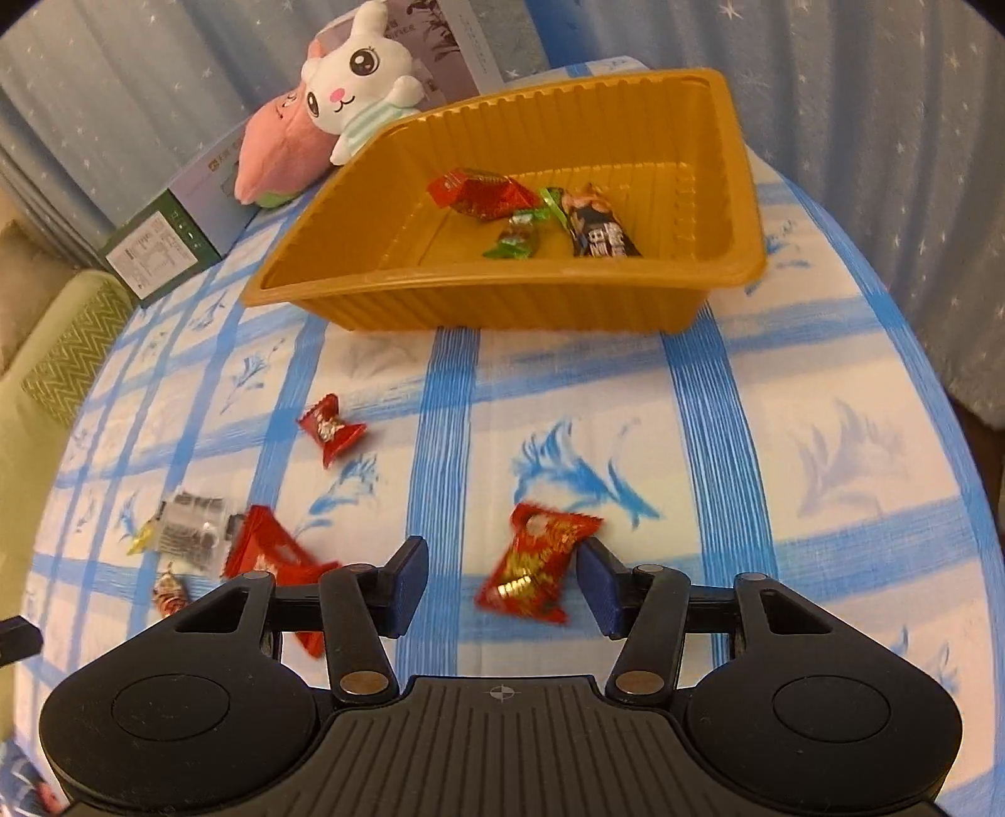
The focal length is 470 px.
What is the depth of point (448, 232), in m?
0.313
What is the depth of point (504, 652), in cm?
16.2
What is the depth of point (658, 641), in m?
0.067
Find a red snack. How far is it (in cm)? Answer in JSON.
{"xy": [525, 586], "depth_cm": 15.8}
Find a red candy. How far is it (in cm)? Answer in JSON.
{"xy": [479, 194], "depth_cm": 27.7}
